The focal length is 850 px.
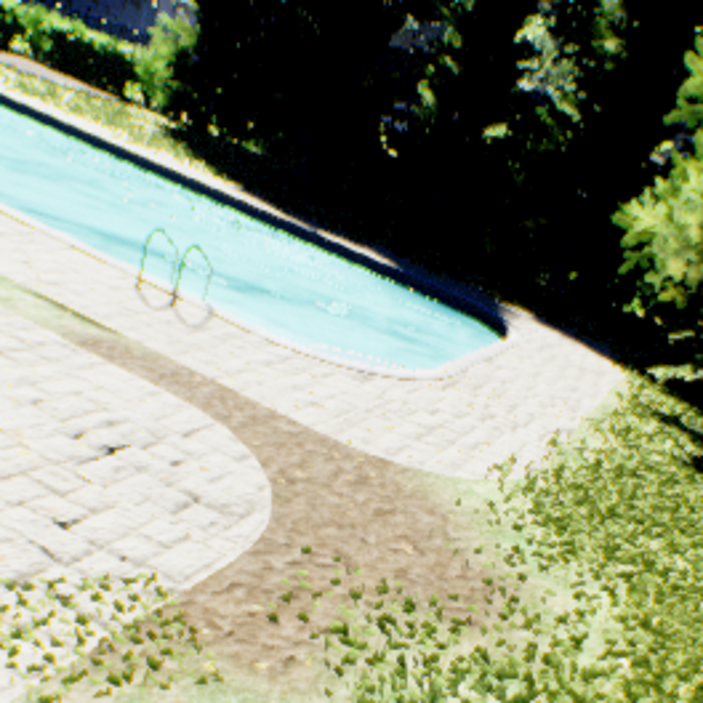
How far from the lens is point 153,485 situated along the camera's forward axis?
8203mm

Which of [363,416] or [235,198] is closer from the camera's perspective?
[363,416]

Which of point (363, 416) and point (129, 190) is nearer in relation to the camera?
point (363, 416)

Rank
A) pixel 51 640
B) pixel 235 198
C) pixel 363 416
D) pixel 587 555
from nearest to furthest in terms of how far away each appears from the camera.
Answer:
pixel 51 640, pixel 587 555, pixel 363 416, pixel 235 198

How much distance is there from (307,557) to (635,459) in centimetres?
845

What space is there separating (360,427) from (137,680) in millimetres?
6281

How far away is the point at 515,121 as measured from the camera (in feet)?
98.0

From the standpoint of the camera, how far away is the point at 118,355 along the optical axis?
36.6 ft

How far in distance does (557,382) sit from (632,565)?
803 cm

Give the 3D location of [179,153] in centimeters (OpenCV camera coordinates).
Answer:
(-533, -585, 2924)

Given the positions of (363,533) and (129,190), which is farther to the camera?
(129,190)

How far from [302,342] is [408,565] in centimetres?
1436

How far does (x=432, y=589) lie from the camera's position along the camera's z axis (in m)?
7.96

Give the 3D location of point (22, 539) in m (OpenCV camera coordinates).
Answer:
(-2.60, 1.53, 6.74)

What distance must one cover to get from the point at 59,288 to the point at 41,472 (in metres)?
5.56

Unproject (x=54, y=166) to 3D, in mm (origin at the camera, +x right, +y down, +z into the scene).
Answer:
(-8766, -5111, 27719)

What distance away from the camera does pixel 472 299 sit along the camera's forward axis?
23.2m

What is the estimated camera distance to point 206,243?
25837mm

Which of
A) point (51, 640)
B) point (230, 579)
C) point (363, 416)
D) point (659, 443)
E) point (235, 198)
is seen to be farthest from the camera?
point (235, 198)

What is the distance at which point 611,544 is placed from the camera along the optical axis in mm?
10412

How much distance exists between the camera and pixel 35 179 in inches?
1106

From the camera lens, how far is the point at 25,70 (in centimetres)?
3579

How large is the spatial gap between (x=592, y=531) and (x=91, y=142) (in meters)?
21.2
